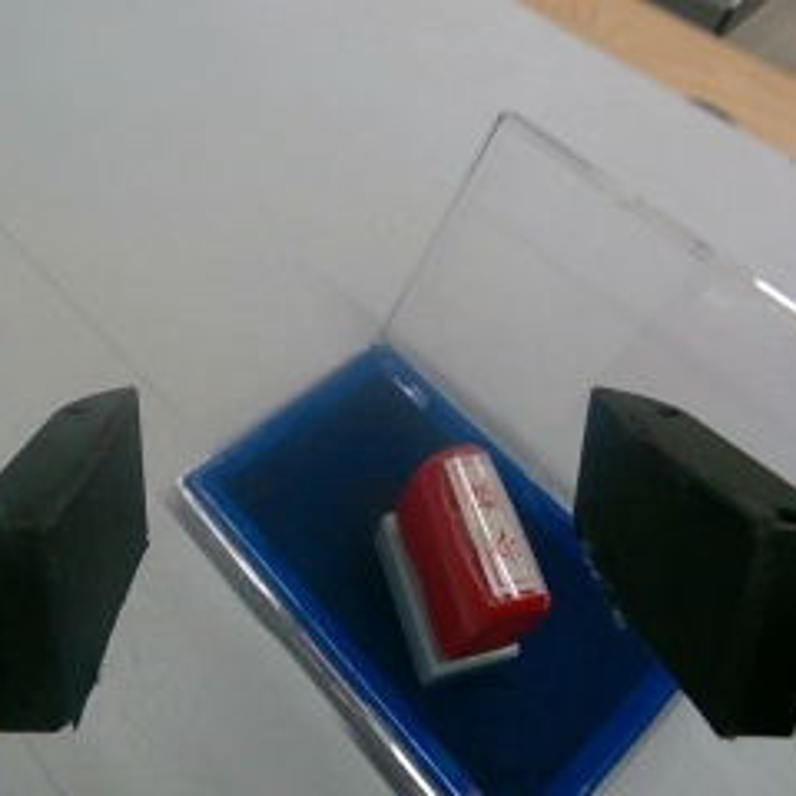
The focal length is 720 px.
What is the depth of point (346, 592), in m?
0.201
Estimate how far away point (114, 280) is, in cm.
27.6
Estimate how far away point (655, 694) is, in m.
0.190
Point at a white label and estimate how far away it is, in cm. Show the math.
Pixel: (492, 522)
Edges: (465, 456), (519, 591)
Apparent size = sqrt((519 - 465)^2 + (591 - 456)^2) = 145 px
Real size ≈ 3.1 cm
Distance = focal length * real size / apparent size = 720 * 3.1 / 145 = 15.4 cm
